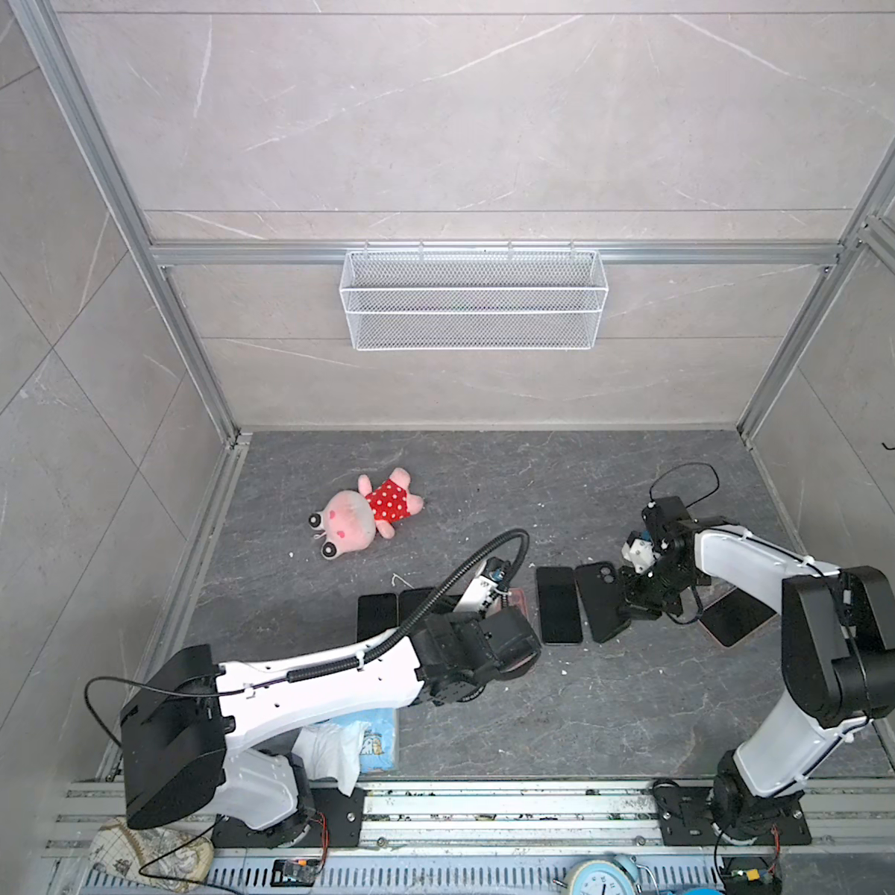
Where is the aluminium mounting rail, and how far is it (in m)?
(515, 817), 0.763 m
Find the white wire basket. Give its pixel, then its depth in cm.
(489, 306), 102.6 cm
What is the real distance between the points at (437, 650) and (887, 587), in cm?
42.7
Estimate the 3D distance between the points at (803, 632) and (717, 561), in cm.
17.2
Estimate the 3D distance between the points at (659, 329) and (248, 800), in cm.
101.5
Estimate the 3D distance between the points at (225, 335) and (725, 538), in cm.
96.4
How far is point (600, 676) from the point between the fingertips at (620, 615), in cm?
10.9
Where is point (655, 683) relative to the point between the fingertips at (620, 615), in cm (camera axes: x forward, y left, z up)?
-5.5, -4.1, -9.5
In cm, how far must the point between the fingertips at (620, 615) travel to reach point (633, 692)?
12.4
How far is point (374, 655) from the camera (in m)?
0.509
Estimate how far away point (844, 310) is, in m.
0.986
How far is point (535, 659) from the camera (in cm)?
62.1
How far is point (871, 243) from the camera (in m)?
0.877
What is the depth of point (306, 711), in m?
0.463
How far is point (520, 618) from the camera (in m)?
0.591
